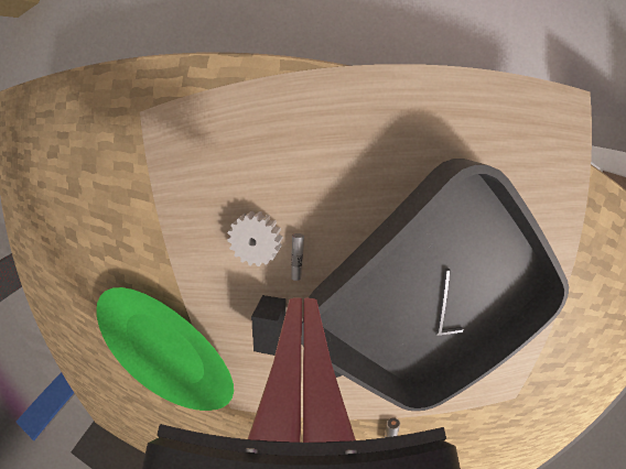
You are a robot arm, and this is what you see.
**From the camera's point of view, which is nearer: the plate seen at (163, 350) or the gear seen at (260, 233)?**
the gear

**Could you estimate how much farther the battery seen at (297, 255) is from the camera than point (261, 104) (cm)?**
3.4 centimetres

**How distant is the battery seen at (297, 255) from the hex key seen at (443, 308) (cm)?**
15.6 centimetres

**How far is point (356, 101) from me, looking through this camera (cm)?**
20.0 centimetres

